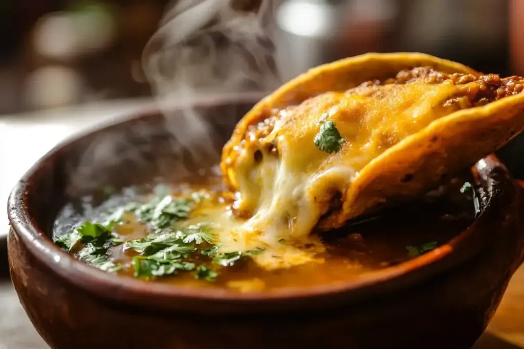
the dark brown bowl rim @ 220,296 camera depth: 283 mm
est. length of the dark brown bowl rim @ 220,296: 155 mm
